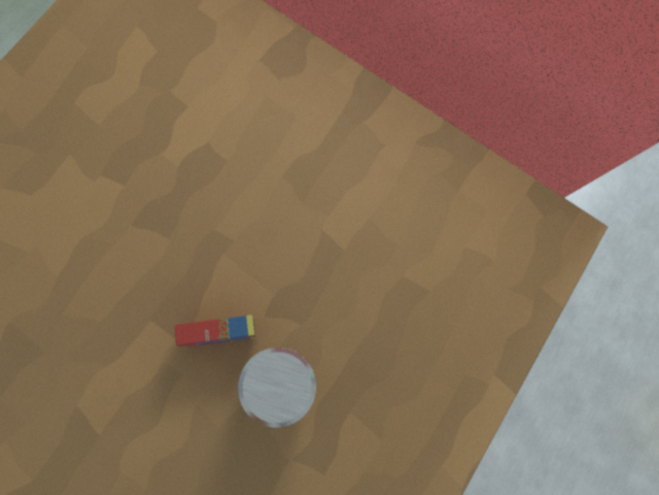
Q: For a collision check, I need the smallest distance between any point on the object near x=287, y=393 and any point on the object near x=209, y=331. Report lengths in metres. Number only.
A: 0.019
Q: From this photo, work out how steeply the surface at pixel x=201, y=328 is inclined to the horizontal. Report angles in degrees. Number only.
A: 0
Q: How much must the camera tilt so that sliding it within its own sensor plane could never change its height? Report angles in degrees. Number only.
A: 13
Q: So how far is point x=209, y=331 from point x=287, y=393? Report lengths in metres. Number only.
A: 0.114
